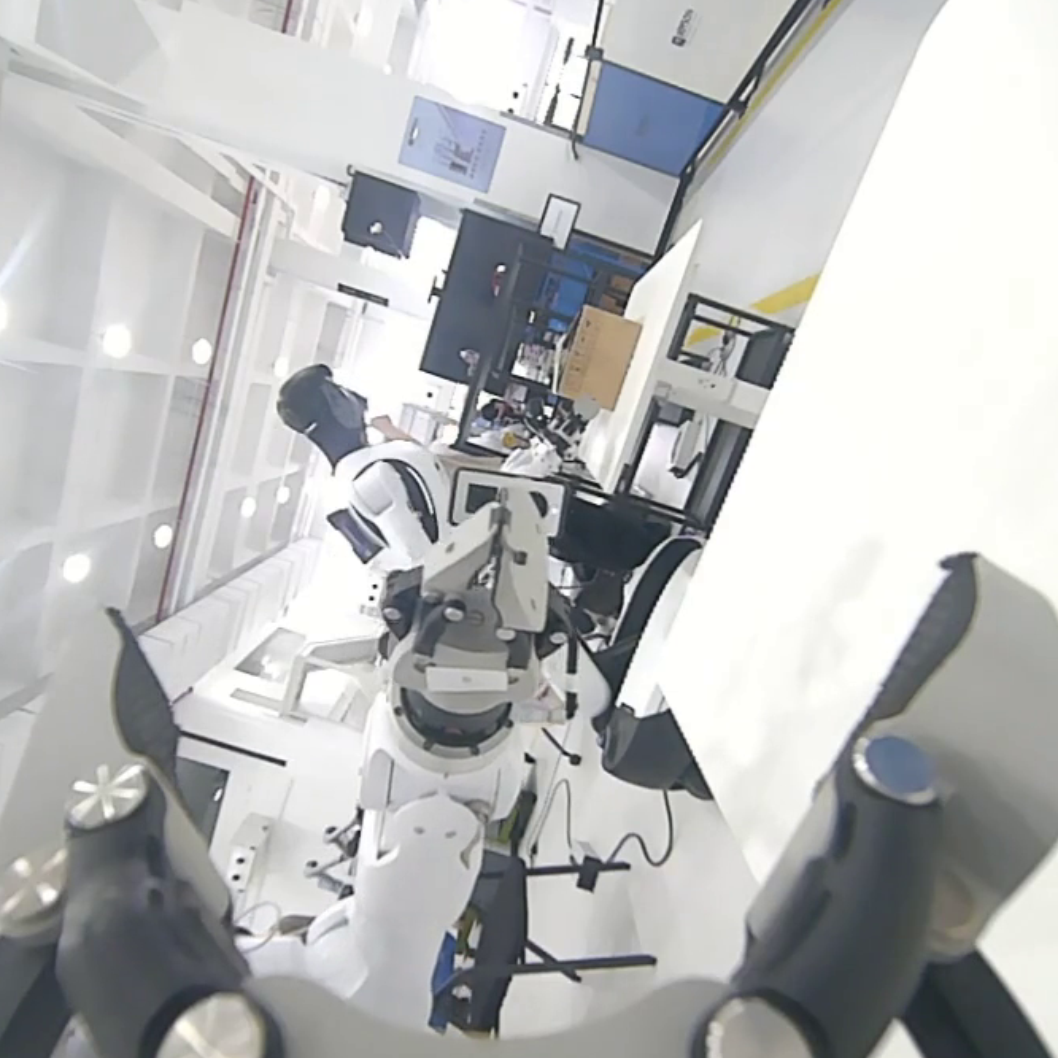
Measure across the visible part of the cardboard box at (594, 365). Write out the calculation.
Real size ≈ 21.2 cm
Edges: (584, 398), (612, 314)
Size in pixels = √((612 − 584)² + (398 − 314)²) = 89 px
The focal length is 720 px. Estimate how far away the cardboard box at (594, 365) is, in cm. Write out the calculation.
Distance from the camera = focal length × real size / size in pixels = 720 × 21.2 / 89 = 171.5 cm
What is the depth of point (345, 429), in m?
1.895
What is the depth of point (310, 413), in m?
1.877
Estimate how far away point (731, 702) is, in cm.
51.4
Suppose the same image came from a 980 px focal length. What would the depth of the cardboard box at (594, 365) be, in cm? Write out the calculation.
Distance from the camera = focal length × real size / size in pixels = 980 × 21.2 / 89 = 233.4 cm
